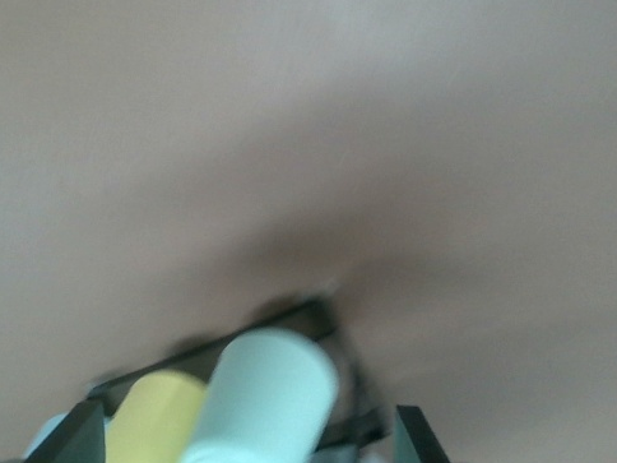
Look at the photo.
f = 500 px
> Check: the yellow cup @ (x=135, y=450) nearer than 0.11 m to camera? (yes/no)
No
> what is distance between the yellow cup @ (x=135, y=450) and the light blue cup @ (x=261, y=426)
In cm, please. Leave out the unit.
7.7
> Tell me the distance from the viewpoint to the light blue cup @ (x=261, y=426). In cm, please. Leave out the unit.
24.9
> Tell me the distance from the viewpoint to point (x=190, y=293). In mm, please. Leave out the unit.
386
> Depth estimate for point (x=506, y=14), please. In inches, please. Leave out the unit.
12.4
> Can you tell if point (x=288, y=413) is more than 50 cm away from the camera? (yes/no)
No
